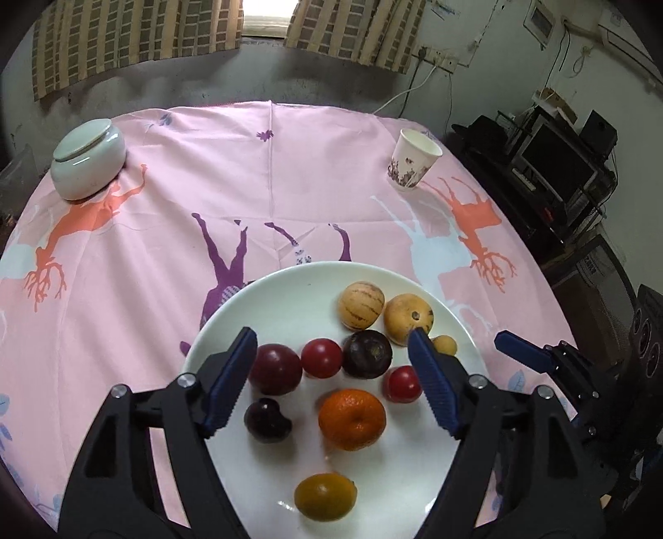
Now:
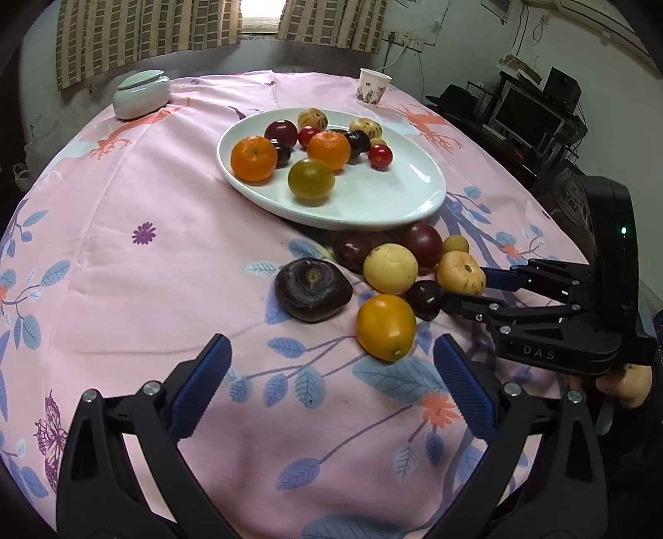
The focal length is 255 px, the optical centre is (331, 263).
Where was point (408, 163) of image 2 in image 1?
hidden
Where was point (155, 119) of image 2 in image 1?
[98, 220]
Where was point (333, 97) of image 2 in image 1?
[354, 166]
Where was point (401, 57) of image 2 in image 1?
[431, 77]
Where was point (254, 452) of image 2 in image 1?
out of view
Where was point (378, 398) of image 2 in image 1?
out of view
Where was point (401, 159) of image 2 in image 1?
hidden
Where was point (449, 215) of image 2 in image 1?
hidden
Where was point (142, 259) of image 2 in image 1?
out of view
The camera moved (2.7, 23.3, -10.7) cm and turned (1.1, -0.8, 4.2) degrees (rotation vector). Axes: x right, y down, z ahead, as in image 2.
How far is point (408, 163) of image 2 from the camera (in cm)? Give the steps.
Match in image 1: hidden, so can't triangulate
Estimated depth ≈ 30.9 cm
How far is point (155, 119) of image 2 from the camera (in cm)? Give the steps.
Match in image 1: (98, 220)
Lens distortion: too large to triangulate
Estimated depth ≈ 32.4 cm
